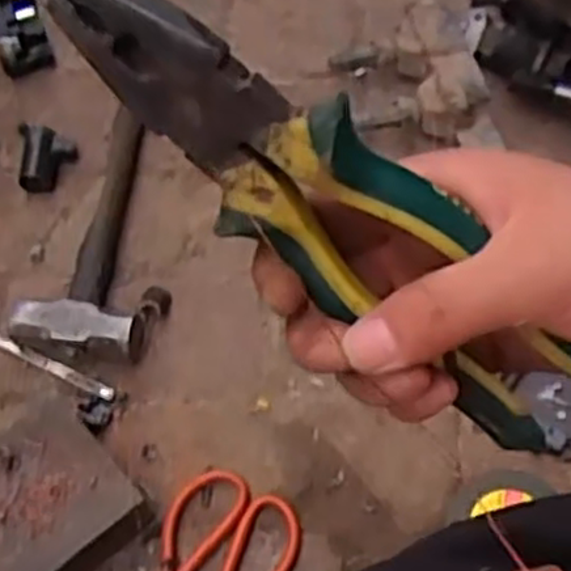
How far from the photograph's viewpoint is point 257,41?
94.7 cm

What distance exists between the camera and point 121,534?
2.463 feet

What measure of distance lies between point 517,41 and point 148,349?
1.537 ft

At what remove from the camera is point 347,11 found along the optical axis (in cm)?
101.4

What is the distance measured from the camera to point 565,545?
0.406 meters

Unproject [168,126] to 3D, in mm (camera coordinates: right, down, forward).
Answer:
(-31, -43, 254)

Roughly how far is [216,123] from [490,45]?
75.1 centimetres

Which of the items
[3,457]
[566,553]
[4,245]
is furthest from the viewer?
[4,245]

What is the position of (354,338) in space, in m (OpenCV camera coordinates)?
(0.019, 0.014, 0.250)

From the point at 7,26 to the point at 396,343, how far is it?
2.673 ft

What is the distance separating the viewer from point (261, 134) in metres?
0.252

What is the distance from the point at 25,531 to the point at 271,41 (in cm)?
53.3

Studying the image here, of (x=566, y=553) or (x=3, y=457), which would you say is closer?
(x=566, y=553)

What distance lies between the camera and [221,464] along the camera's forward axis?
2.509ft

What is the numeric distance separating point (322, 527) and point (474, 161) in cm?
54.1

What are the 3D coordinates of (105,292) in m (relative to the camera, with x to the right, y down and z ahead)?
(-0.161, 0.007, 0.844)

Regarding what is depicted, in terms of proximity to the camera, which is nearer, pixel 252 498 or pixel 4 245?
pixel 252 498

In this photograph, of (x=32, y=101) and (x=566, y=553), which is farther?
(x=32, y=101)

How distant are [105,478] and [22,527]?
0.068 meters

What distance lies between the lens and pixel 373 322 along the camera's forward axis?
0.818 ft

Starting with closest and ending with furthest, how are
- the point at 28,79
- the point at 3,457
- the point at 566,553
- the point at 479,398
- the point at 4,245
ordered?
the point at 479,398 → the point at 566,553 → the point at 3,457 → the point at 4,245 → the point at 28,79

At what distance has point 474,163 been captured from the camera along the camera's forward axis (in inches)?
10.48

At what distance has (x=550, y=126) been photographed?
0.911 metres
